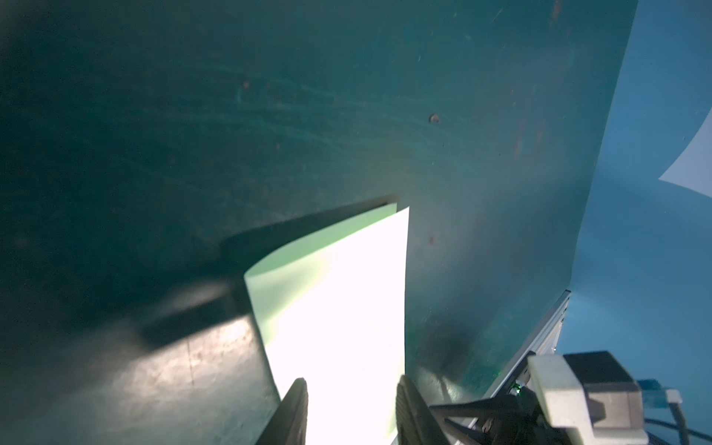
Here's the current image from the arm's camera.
Which is farther out, pixel 287,197 or the paper at 338,308? -> the paper at 338,308
Which is more close to camera, pixel 405,310 or pixel 619,311? -> pixel 405,310
Report the point-to-point distance between the paper at 338,308 and pixel 278,199. I need it in m. Roughly is fine. -> 0.07 m
What's the distance to pixel 334,147 from the camera position (m)? Roughly is fine. -> 0.12 m
What depth would a depth sensor at the camera report for pixel 312,390 (m)? Roughly is fine. -> 0.15 m
From where this photo was taken, how far away is pixel 278,199 (m)? Roughly is fine. -> 0.11 m
Estimate the distance between the camera and pixel 286,82. I need it in m. Roughly is fine. -> 0.10 m
Please determine how far apart pixel 405,310 and pixel 287,197 are. I need it in m. Roughly is fine. -> 0.13 m
